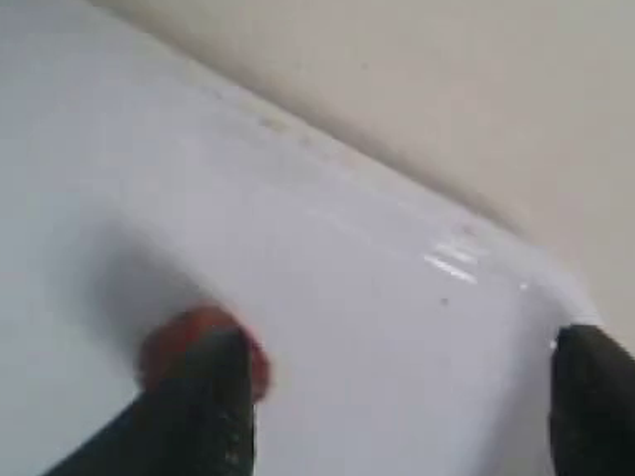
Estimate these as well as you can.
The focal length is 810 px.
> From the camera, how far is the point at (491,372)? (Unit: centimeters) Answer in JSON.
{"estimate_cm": 18.4}
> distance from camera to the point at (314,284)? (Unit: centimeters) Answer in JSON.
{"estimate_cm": 18.3}
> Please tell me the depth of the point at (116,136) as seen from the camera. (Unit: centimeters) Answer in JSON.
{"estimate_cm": 17.9}
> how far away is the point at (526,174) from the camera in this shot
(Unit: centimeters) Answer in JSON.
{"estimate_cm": 18.0}
